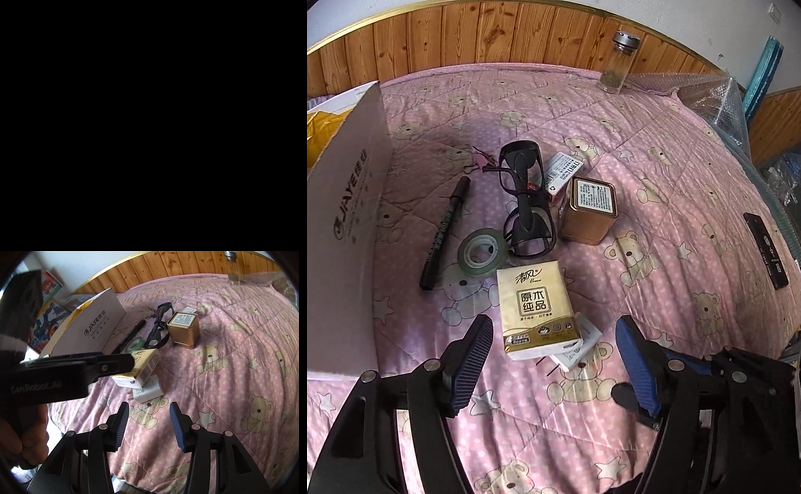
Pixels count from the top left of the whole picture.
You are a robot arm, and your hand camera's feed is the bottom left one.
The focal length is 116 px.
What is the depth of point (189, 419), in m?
0.09
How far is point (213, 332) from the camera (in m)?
0.20
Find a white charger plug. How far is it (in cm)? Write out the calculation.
Location: (149, 390)
Endpoints: (133, 394), (160, 384)
Size in the image = sqrt((160 - 133)^2 + (394 - 384)^2) = 29 px
Real size: about 4.4 cm
Depth = focal length * real size / size in the image = 116 * 4.4 / 29 = 17.6 cm
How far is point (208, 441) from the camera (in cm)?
6.0
